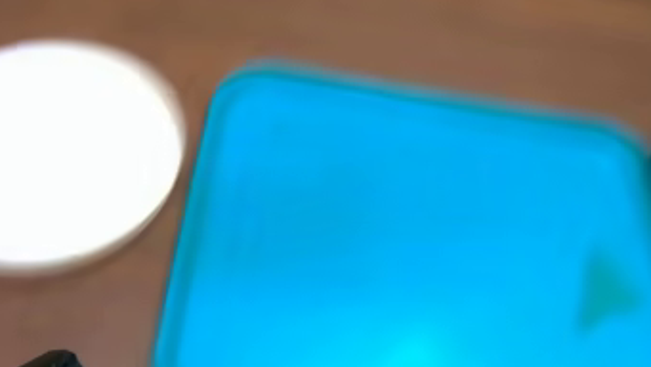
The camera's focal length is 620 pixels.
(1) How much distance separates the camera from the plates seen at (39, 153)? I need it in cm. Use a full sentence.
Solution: The distance between the lens and the plates seen at (39, 153) is 46.7 centimetres.
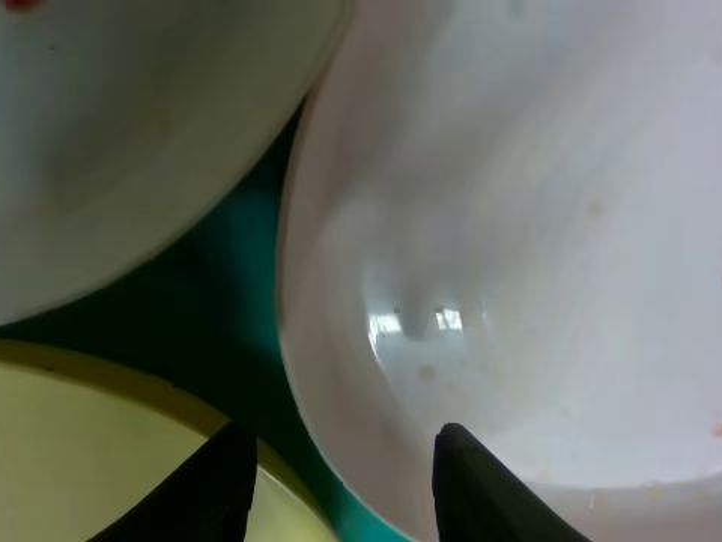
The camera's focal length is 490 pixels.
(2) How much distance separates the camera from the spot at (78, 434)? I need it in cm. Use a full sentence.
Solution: The distance between the lens and the spot at (78, 434) is 11.1 centimetres.
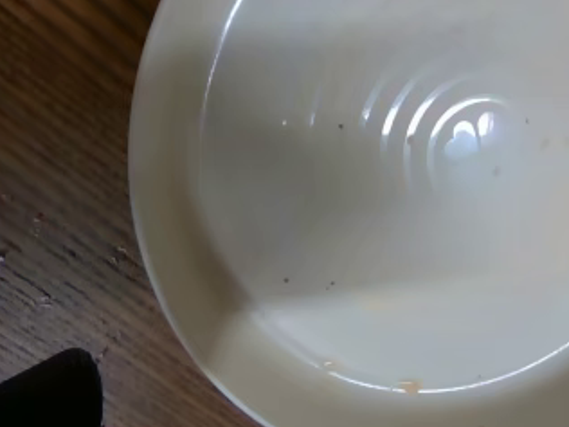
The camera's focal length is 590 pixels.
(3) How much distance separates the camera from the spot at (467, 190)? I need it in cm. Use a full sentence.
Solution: The distance between the lens and the spot at (467, 190) is 17.2 centimetres.
